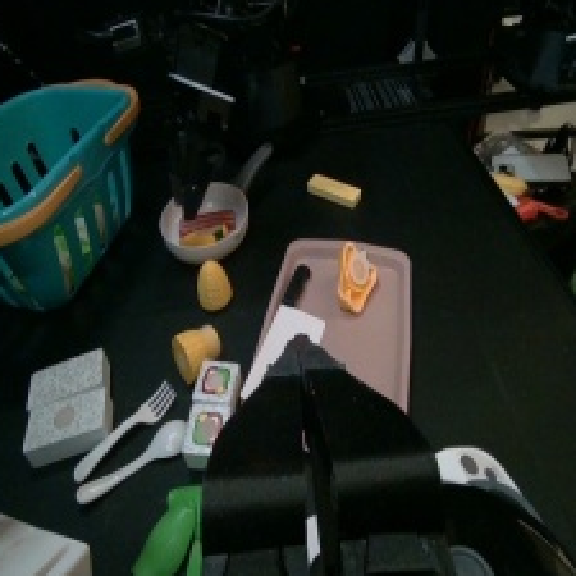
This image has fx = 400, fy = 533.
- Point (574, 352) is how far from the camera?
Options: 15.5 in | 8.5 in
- 15.5 in
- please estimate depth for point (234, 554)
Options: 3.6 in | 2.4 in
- 2.4 in
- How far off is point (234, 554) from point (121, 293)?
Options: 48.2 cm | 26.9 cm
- 48.2 cm
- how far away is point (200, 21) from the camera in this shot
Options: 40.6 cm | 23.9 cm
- 40.6 cm
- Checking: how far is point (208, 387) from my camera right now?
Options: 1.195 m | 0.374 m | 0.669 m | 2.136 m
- 0.374 m
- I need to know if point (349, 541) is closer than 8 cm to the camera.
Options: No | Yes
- Yes
